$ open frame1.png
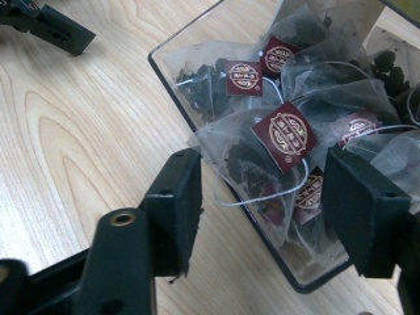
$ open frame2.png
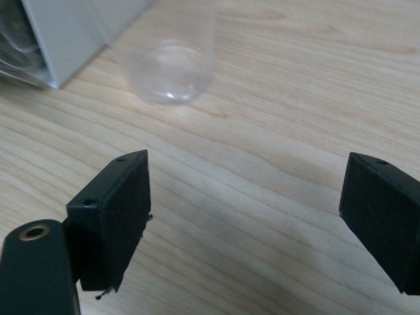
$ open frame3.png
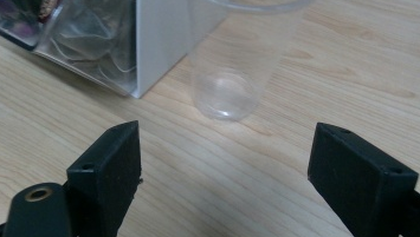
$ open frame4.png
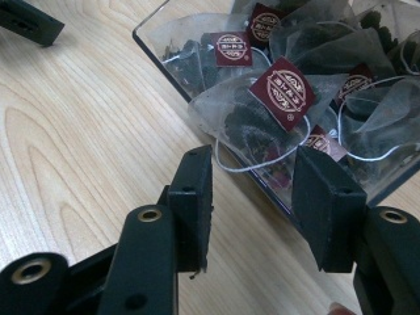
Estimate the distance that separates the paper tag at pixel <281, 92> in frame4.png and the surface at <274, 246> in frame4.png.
Approximately 3.5 inches.
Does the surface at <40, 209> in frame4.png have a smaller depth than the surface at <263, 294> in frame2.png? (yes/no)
No.
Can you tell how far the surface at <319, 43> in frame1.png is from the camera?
Approximately 5.4 inches.
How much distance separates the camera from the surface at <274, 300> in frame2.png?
Approximately 4.2 inches.
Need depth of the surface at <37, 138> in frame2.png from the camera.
Approximately 5.8 inches.
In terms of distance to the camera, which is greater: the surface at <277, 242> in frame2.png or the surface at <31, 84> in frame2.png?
The surface at <31, 84> in frame2.png.
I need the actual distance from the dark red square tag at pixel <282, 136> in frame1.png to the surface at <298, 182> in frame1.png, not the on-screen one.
Approximately 0.8 inches.
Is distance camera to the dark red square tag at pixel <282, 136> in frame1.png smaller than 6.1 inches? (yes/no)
Yes.
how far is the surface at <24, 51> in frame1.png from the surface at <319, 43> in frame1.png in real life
Approximately 9.2 inches.
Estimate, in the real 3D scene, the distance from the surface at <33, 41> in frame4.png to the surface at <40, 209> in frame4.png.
Approximately 5.6 inches.
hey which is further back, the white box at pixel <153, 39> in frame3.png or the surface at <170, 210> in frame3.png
The white box at pixel <153, 39> in frame3.png.
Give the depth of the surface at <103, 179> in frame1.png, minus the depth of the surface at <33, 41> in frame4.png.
-1.6 inches.
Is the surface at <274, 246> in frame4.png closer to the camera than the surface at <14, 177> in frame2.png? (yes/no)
No.
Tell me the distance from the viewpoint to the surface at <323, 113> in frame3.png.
Approximately 7.6 inches.
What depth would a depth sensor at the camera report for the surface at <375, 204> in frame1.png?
Approximately 2.6 inches.
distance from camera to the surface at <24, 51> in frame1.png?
Approximately 9.7 inches.
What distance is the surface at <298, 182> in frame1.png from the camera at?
Approximately 4.5 inches.
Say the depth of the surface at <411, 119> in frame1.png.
Approximately 4.5 inches.
